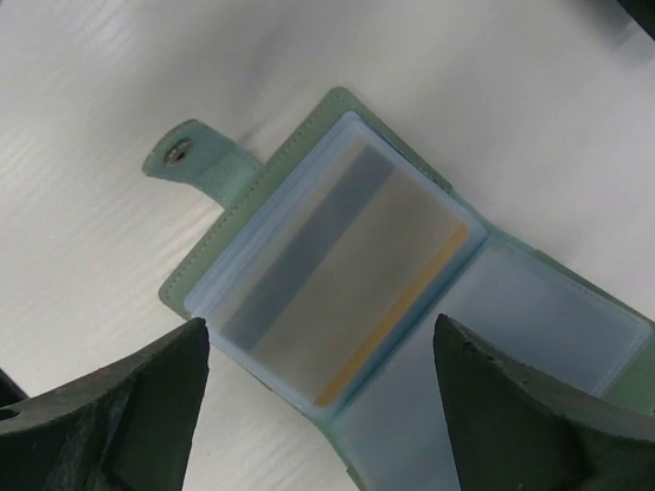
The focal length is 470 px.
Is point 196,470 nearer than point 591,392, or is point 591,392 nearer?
point 591,392

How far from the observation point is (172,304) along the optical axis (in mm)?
174

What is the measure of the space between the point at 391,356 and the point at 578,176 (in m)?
0.100

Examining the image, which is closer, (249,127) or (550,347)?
(550,347)

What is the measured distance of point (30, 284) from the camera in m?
0.173

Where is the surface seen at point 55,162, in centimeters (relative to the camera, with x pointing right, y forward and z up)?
(-9.9, 17.0, 3.0)

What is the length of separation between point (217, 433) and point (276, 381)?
37mm

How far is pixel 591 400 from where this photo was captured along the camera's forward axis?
0.083m

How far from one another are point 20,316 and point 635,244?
23.9cm

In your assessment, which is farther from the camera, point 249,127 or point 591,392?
point 249,127

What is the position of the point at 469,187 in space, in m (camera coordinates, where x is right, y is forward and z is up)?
(0.054, 0.176, 0.022)

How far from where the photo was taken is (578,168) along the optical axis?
6.98 inches

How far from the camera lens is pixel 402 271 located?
16.6 centimetres

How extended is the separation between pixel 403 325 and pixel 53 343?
13.2cm

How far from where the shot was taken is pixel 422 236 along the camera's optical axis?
0.166 meters

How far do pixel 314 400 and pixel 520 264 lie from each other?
0.284ft

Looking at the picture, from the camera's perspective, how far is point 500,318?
0.146m

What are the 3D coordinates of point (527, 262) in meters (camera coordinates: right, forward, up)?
(0.065, 0.150, -0.005)

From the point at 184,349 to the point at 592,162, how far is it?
16.2 centimetres

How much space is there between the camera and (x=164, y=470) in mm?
104

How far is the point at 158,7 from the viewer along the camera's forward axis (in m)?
0.168
